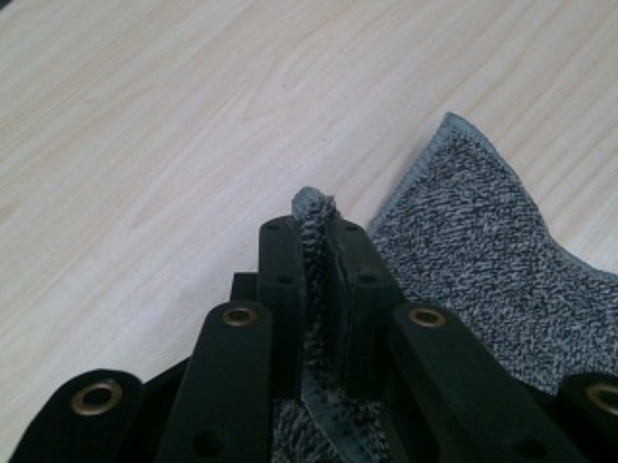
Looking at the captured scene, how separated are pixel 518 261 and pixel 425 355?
0.12 metres

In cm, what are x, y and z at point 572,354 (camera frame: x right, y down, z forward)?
(9.2, 4.3, 15.6)

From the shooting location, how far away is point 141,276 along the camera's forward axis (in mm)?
180

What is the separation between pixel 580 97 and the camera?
0.647ft

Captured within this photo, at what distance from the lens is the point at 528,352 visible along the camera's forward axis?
0.16 m

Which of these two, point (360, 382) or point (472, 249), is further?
point (472, 249)

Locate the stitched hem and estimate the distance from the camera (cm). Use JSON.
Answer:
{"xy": [420, 170], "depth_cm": 18.4}

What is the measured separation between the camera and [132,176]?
0.642ft

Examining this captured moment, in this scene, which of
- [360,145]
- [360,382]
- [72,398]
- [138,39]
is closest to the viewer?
[72,398]

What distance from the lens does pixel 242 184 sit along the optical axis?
19.2 centimetres

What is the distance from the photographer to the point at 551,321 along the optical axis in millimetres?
162

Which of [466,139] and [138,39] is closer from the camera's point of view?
[466,139]

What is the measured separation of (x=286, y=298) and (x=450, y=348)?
0.094 feet

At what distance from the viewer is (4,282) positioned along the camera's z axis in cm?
18.2

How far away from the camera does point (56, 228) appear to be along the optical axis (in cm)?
18.9

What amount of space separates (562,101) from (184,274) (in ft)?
0.61

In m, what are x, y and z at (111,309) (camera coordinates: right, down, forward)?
(-0.087, 0.034, 0.176)

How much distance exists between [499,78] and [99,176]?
7.73 inches
